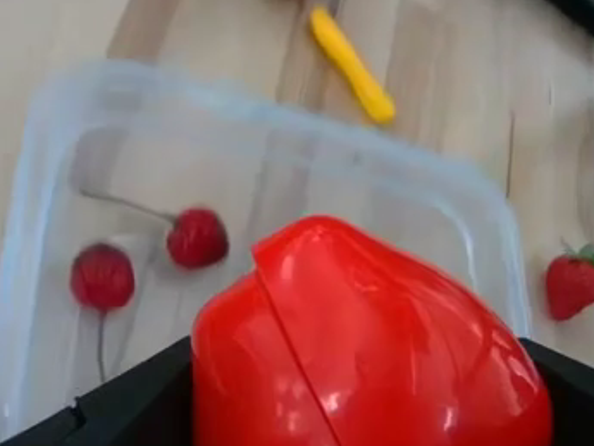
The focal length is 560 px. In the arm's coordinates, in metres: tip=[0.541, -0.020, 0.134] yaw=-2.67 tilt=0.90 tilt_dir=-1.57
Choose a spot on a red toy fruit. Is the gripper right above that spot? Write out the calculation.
Red toy fruit: pixel (371, 405)
Going straight down, the gripper lands at: (355, 361)
Error right in the picture ≈ -0.015 m (measured parallel to the ground, though from here the point appears right of the landing spot)
Error up in the picture ≈ -0.014 m
Picture right, in the arm's axes = (cos(yaw), sin(yaw)) = (cos(-2.67), sin(-2.67)) = (-0.891, -0.454)
Picture up, in the arm's axes = (-sin(yaw), cos(yaw)) = (0.454, -0.891)
Move = error right · picture right + error up · picture up = -0.015 · (-0.891, -0.454) + (-0.014) · (0.454, -0.891) = (0.007, 0.019) m
Goal = tip + move = (0.541, -0.020) + (0.007, 0.019) = (0.548, -0.001) m
Length of the move = √(0.007² + 0.019²) = 0.02025 m
Lined up (within 0.02 m)? 0.02025 ≥ 0.02, so no
